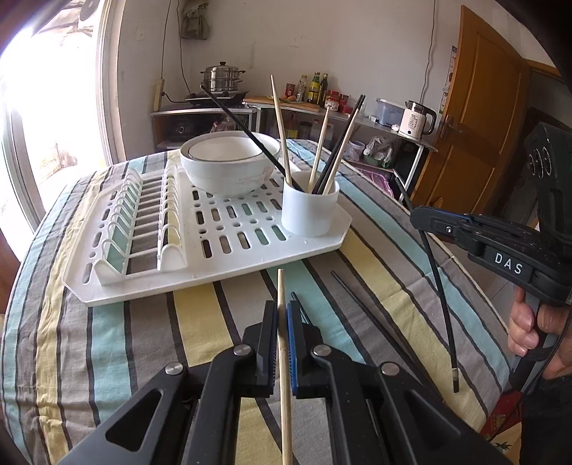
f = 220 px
Estimate the extra distance from the camera to the spot at pixel column 275, row 136 compared with the white round plastic utensil cup @ column 310, row 207. [inches] Answer in a sentence.
From the camera, the spot at pixel column 275, row 136 is more distant than the white round plastic utensil cup @ column 310, row 207 by 46.9in.
quick q: the spot at pixel column 233, row 317 under 14in from the cam?
Yes.
Is the spot at pixel column 324, row 245 more remote from the camera than the spot at pixel column 411, row 181?
No.
Can you tell me whether the spot at pixel column 99, row 288 or the spot at pixel column 226, row 241 is closer to the camera? Answer in a sentence.
Of the spot at pixel column 99, row 288 and the spot at pixel column 226, row 241, the lower depth value goes to the spot at pixel column 99, row 288.
So how far away from us is the spot at pixel column 253, row 365 in this picture, in inches? Answer in a sentence.
The photo places the spot at pixel column 253, row 365 at a depth of 3.0in.
